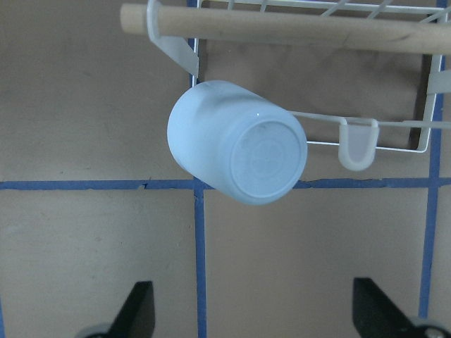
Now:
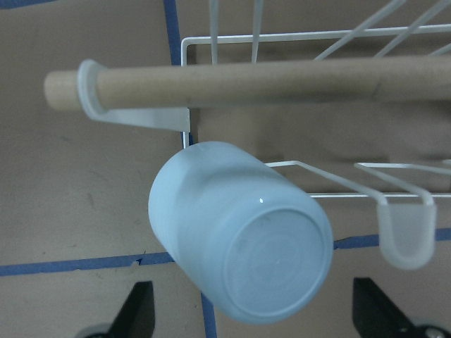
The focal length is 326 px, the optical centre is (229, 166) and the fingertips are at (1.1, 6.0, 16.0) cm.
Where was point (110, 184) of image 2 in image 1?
[124, 117]
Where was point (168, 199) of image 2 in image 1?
[187, 118]
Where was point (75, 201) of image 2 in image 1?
[92, 129]
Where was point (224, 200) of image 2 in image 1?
[233, 113]
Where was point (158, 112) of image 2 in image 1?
[182, 51]
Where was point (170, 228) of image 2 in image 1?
[189, 136]
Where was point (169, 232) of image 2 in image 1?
[188, 139]
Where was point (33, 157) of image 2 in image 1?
[57, 87]
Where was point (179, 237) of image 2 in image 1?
[197, 141]
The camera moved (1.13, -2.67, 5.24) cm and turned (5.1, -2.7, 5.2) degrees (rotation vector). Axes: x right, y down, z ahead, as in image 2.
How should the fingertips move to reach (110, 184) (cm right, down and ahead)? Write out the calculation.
Match in image 1: (124, 117)
Lens distortion: small
With the camera's turn undone = (124, 117) rotated by (-5.1, 2.7, -5.2) degrees = (139, 156)
Shift in x = 139 - 110 = 29 px
Pixels from centre = 139 - 229 = -90 px
Depth = (focal length * move right - pixels from centre * move ahead) / shift = (326 * 1.13 - (-90) * 5.24) / 29 = (368.38 - (-471.6)) / 29 = 839.98 / 29 = 29.0 cm
Right of the camera = (x - centre x) * depth / focal length = (110 - 229) * 29.0 / 326 = -10.6 cm
Down from the camera = (y - centre y) * depth / focal length = (184 - 166) * 29.0 / 326 = 1.6 cm
From the fingertips = (right, down, depth) - fingertips = (-10.6, 1.6, 29.0) - (1.1, 6.0, 16.0) = (-11.7, -4.4, 13.0) cm
If I closed now, would that point be between the fingertips? no
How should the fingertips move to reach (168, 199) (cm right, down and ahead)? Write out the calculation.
Match in image 1: (187, 118)
Lens distortion: small
With the camera's turn undone = (187, 118) rotated by (-5.1, 2.7, -5.2) degrees = (200, 151)
Shift in y = 151 - 199 = -48 px
Pixels from centre = 151 - 166 = -15 px
Depth = (focal length * move down - pixels from centre * move ahead) / shift = (326 * (-2.67) - (-15) * 5.24) / (-48) = (-870.42 - (-78.6)) / (-48) = -791.82 / (-48) = 16.5 cm
Right of the camera = (x - centre x) * depth / focal length = (168 - 229) * 16.5 / 326 = -3.1 cm
Down from the camera = (y - centre y) * depth / focal length = (199 - 166) * 16.5 / 326 = 1.7 cm
From the fingertips = (right, down, depth) - fingertips = (-3.1, 1.7, 16.5) - (1.1, 6.0, 16.0) = (-4.2, -4.3, 0.5) cm
If I closed now, would that point be between the fingertips? no
